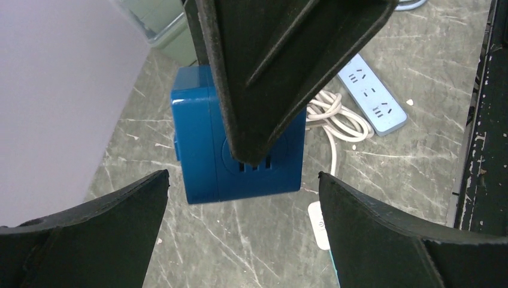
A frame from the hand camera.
Which way should the camera turn, right or left, for the white power strip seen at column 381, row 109 to leave the frame before whatever is at the centre of the current view does?
a. right
b. left
=> b
Imagine walking toward the camera from a point far beyond both objects along its line of sight. Which would you reach first, the blue plastic cube socket or the white power strip?
a. the blue plastic cube socket
b. the white power strip
=> b
Would the left-right distance between the blue plastic cube socket and the white power strip start shrinking if the blue plastic cube socket rolled toward the right of the picture?
a. no
b. yes
=> b
Taking image rows numbered from the top, is the row of the blue plastic cube socket minus the row of the white power strip positive or negative?
a. negative
b. positive
=> b
If a lamp at the camera lit two equally pale objects, which would get more light, the white power strip or the blue plastic cube socket?
a. the white power strip
b. the blue plastic cube socket
=> b
